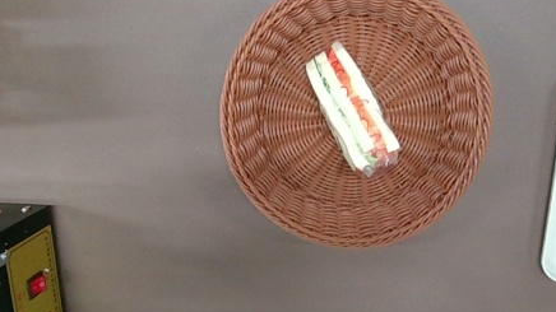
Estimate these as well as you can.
Let's figure out how wide the sandwich is. approximately 53 millimeters
I need to know which of the basket and the sandwich is farther from the camera. the basket
